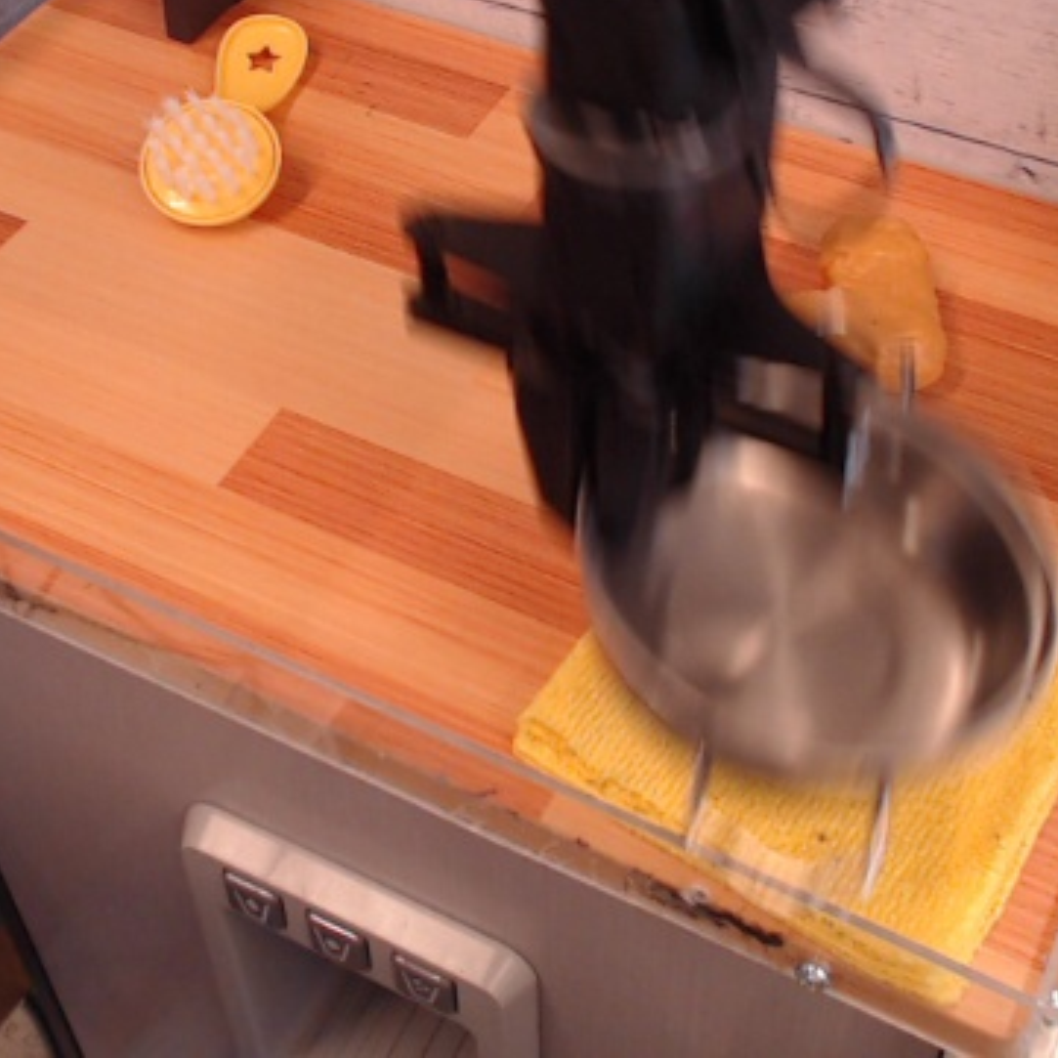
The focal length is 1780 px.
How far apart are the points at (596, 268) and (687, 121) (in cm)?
3.9
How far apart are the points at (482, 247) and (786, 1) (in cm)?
8.6
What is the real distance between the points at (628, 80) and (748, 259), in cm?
6.4
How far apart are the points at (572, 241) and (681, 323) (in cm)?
2.6
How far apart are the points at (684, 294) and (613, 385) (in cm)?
3.6
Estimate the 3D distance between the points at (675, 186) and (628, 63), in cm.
2.6
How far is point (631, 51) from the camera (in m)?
0.30
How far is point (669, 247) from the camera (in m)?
0.33
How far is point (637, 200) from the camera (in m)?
0.32
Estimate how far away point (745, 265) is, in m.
0.35
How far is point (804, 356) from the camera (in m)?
0.33
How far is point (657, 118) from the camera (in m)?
0.30
